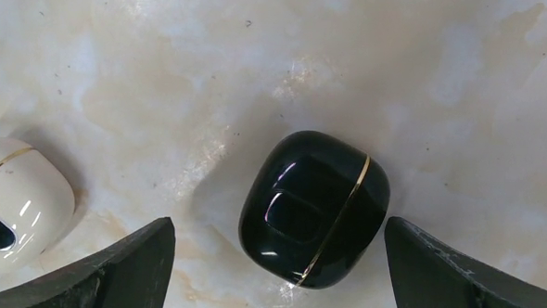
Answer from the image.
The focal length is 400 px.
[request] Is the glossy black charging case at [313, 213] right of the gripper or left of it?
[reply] Right
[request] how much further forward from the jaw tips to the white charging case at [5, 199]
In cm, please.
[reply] About 0.6 centimetres
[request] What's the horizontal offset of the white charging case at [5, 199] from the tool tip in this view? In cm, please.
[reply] 10.1 centimetres to the left
